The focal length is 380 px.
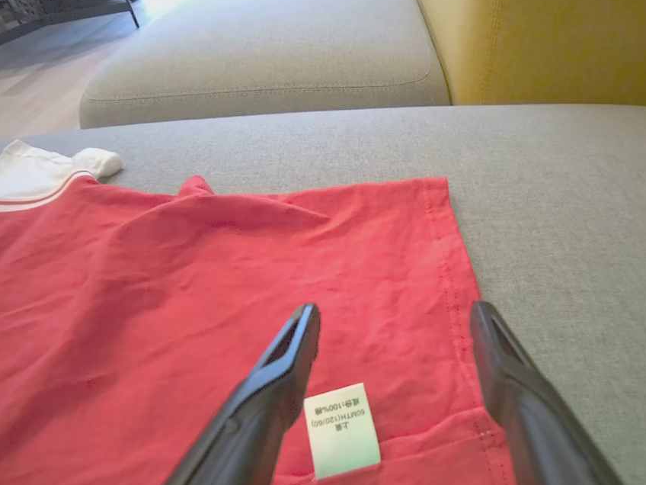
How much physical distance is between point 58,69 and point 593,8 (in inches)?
82.01

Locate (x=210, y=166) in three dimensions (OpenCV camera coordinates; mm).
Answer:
(-84, -57, 316)

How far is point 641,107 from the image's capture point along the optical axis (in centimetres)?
34.3

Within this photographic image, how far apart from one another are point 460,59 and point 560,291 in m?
0.446

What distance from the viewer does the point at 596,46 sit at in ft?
1.393

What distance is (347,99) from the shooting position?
0.553 meters

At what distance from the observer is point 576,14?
0.413 m

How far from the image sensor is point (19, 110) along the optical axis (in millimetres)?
1571

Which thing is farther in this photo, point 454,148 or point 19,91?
point 19,91

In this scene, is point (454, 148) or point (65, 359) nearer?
point (65, 359)

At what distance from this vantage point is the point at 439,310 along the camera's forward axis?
176 mm

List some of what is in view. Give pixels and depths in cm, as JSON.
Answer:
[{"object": "small white sewn-in tag", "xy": [342, 431], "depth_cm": 13.2}]

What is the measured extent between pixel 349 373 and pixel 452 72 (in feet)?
1.773

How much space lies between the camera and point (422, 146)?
0.303 metres

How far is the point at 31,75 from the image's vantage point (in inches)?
72.46

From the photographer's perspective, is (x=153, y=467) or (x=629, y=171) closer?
(x=153, y=467)

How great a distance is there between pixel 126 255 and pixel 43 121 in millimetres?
1565

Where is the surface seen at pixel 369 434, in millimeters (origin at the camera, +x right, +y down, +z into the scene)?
(16, 69, 129)
